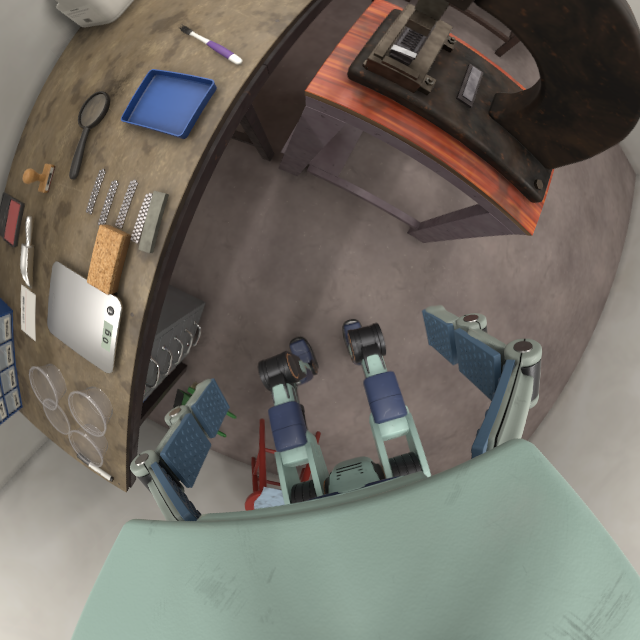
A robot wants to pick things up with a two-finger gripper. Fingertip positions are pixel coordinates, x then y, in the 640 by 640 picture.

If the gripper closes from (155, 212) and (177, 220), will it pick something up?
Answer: No

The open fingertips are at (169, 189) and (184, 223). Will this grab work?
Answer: No

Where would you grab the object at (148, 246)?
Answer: [[143, 219], [165, 225]]

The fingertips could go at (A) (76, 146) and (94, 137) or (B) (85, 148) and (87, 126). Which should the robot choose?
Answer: A

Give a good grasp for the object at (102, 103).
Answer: [[75, 146], [96, 132]]

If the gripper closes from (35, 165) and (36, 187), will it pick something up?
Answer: Yes

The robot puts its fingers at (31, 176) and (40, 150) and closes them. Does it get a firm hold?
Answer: No

